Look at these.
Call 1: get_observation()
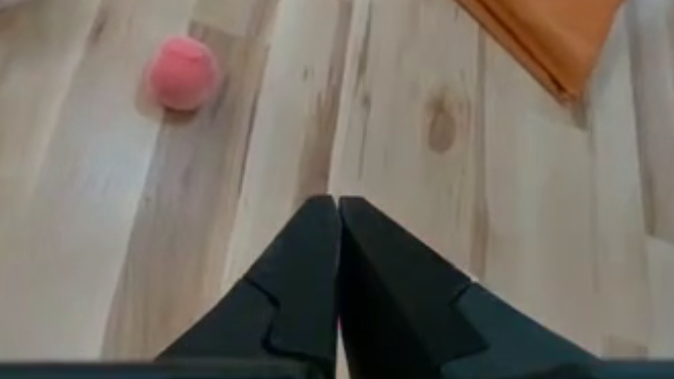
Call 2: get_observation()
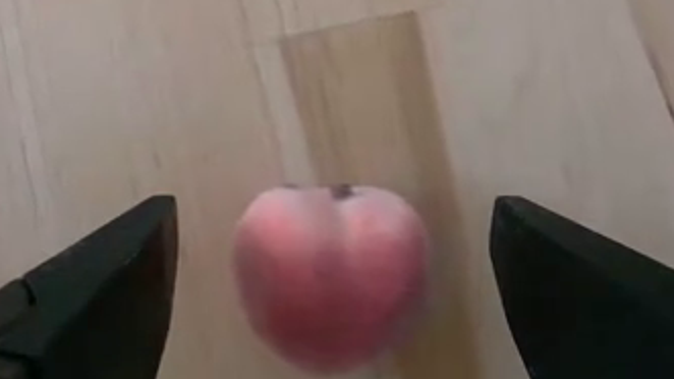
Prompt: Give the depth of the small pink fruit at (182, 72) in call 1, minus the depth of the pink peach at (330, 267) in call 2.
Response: 19.0 centimetres.

